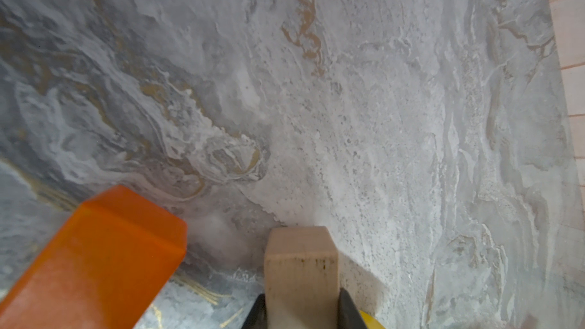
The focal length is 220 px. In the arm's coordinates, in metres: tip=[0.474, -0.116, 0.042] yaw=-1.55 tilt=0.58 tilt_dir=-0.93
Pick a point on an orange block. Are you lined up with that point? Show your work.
Orange block: pixel (73, 306)
Where the gripper would land: (302, 300)
Gap right in the image ≈ -0.071 m
Gap up in the image ≈ 0.022 m, after correcting for the viewing angle (in raw pixels, the point is below the landing spot)
Image right, in the arm's axes = (cos(yaw), sin(yaw)) = (cos(-1.55), sin(-1.55)) = (0.021, -1.000)
Image up, in the arm's axes = (-sin(yaw), cos(yaw)) = (1.000, 0.021)
Move = gap right · image right + gap up · image up = -0.071 · (0.021, -1.000) + 0.022 · (1.000, 0.021) = (0.021, 0.071) m
Goal = tip + move = (0.474, -0.116) + (0.021, 0.071) = (0.495, -0.045) m
Distance to move = √(0.021² + 0.071²) = 0.074 m
Lined up (within 0.02 m)? 0.074 ≥ 0.02, so no
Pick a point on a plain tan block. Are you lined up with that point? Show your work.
Plain tan block: pixel (302, 277)
Where the gripper would land: (302, 300)
Gap right in the image ≈ -0.007 m
Gap up in the image ≈ 0.018 m
Image right, in the arm's axes = (cos(yaw), sin(yaw)) = (cos(-1.55), sin(-1.55)) = (0.021, -1.000)
Image up, in the arm's axes = (-sin(yaw), cos(yaw)) = (1.000, 0.021)
Move = gap right · image right + gap up · image up = -0.007 · (0.021, -1.000) + 0.018 · (1.000, 0.021) = (0.018, 0.007) m
Goal = tip + move = (0.474, -0.116) + (0.018, 0.007) = (0.492, -0.109) m
Distance to move = √(0.018² + 0.007²) = 0.019 m
Lined up (within 0.02 m)? 0.019 < 0.02, so yes
